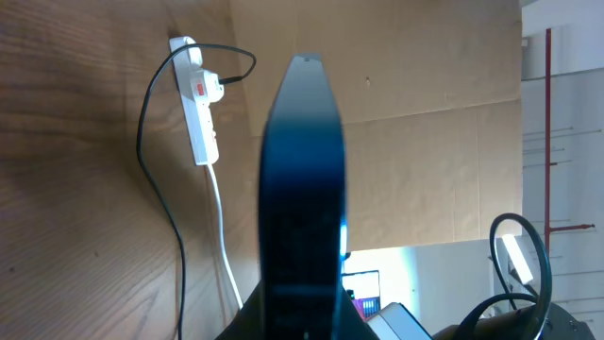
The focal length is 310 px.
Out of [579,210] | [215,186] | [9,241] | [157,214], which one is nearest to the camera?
[9,241]

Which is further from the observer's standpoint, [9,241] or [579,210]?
[579,210]

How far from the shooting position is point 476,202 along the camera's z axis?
0.947m

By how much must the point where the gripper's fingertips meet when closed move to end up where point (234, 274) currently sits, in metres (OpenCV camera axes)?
(-0.146, 0.185, 0.549)

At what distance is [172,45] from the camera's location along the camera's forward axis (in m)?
0.486

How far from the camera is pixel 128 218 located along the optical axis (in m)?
0.336

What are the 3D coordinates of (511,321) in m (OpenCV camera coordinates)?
(0.142, 0.104, 0.208)

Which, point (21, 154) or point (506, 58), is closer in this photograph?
point (21, 154)

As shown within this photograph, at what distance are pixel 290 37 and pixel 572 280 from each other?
4089 millimetres

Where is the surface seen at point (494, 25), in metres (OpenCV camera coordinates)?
(0.517, -0.394, 0.827)

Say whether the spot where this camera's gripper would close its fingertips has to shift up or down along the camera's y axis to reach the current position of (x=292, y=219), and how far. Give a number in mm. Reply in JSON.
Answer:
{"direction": "up", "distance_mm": 26}

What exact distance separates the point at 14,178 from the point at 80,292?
0.109 m

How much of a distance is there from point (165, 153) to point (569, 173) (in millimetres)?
3888

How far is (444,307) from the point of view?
3.310 m

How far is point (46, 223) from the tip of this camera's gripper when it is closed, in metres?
0.246

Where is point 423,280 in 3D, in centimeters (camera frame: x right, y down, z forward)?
(127.3, 117.3, 326.9)

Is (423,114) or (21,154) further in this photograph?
(423,114)

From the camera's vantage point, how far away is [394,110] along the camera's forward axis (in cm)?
91.2

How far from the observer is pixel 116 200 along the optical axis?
32.1cm

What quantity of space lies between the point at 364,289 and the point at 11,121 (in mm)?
3244

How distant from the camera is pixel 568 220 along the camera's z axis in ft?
10.309

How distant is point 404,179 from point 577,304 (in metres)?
3.852

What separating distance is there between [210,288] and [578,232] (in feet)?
13.156

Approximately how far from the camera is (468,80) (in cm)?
86.8

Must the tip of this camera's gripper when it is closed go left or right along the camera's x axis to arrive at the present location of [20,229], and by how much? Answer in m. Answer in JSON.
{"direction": "left", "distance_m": 0.202}

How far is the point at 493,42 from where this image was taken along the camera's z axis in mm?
837

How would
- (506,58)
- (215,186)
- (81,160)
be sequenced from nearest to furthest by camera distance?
1. (81,160)
2. (215,186)
3. (506,58)
